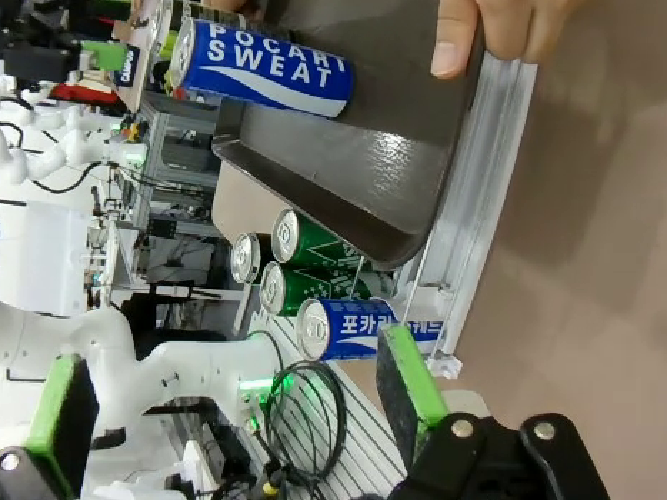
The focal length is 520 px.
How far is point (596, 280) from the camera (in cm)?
33.3
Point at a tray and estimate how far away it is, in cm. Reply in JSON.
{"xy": [383, 155], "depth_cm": 38.2}
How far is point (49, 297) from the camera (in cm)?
291.5
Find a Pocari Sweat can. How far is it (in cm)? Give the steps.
Position in the image: (263, 67)
Edges: (256, 103), (270, 37)
Span in pixels = √((270 − 256)² + (103 − 37)²) = 67 px
Physical span ≈ 5.3 cm
Distance = focal length × physical span ÷ span in pixels = 520 × 5.3 ÷ 67 = 41.1 cm
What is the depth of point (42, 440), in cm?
10.4
